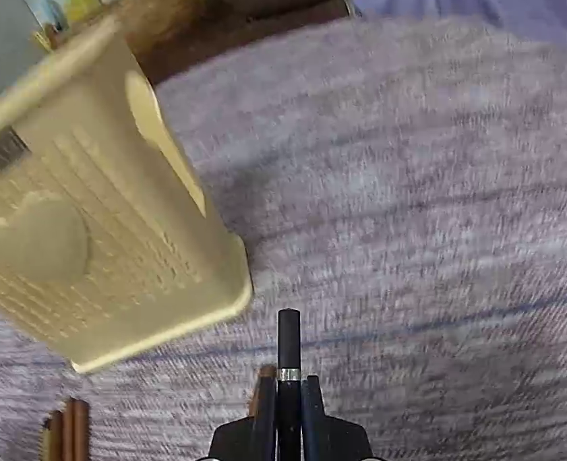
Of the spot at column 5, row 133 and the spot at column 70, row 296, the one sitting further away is the spot at column 70, row 296.
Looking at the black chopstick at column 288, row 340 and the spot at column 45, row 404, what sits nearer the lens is the black chopstick at column 288, row 340.
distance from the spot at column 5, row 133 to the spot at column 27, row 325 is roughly 12.4 cm
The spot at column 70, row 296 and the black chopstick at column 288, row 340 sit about 13.0 cm from each other.
